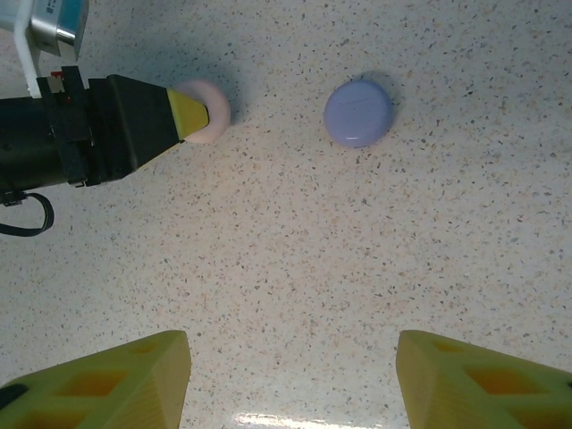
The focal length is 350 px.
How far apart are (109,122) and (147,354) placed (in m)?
0.17

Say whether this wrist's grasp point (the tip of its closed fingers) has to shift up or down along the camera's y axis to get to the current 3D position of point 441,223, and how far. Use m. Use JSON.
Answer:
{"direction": "up", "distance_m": 0.031}

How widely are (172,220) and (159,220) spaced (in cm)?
1.5

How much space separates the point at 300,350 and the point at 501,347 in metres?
0.14

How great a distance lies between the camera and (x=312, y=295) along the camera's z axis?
0.27 m

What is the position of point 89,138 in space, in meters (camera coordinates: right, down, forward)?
(-0.110, -0.044, 0.193)

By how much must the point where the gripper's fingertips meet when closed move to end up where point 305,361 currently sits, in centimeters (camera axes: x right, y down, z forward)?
(1.2, 7.5, 17.4)

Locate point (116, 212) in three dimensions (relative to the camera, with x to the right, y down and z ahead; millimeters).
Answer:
(-174, -6, 355)

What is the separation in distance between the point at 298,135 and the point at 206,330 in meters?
0.18

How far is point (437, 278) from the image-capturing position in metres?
0.24

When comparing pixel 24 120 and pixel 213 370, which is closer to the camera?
pixel 24 120

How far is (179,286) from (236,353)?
8.0cm

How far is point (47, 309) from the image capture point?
0.38 m

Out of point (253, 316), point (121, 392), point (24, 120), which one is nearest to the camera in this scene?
point (121, 392)

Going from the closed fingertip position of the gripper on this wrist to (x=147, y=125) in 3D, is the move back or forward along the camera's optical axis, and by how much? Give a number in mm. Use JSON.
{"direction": "forward", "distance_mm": 124}

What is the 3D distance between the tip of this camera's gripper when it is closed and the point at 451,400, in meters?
0.04

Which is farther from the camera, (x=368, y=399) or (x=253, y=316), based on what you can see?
(x=253, y=316)

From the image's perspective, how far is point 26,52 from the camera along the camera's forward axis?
19.5 centimetres

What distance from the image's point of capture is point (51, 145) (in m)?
0.19

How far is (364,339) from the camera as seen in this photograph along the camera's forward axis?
251 mm

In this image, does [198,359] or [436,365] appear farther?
[198,359]

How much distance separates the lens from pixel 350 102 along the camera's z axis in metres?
0.25

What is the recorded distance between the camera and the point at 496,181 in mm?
228

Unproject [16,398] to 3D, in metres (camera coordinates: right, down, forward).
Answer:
(-0.047, 0.031, 0.060)

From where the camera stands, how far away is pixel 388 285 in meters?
0.25

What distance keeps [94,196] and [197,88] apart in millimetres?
185

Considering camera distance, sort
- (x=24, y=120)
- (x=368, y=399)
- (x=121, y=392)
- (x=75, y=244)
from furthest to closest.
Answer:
(x=75, y=244) > (x=368, y=399) > (x=24, y=120) > (x=121, y=392)
